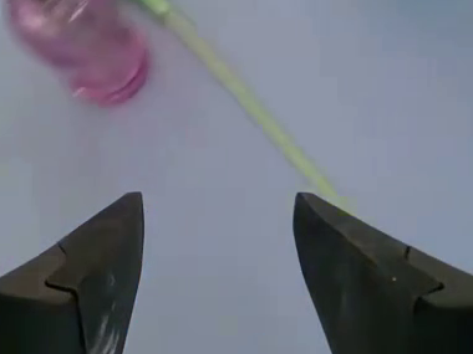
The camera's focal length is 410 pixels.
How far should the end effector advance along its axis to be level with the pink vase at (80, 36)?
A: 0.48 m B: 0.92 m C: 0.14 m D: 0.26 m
C

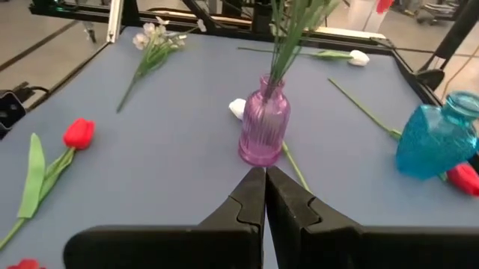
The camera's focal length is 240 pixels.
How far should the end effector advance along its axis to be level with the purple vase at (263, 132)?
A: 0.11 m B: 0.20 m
B

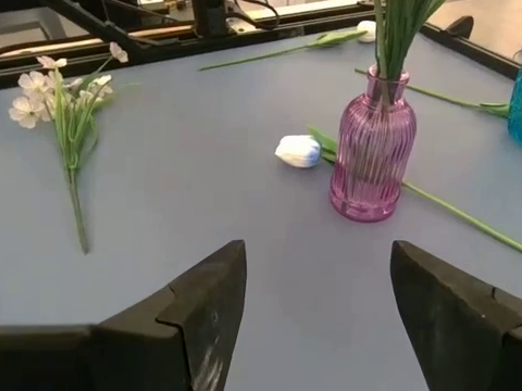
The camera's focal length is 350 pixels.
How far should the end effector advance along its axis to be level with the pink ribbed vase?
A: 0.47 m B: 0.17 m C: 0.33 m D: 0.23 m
B

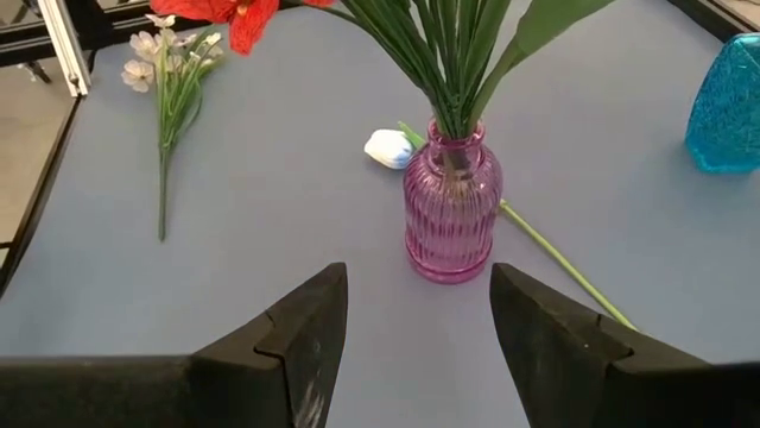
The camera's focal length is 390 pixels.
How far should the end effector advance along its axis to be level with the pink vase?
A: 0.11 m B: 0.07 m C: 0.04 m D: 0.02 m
A

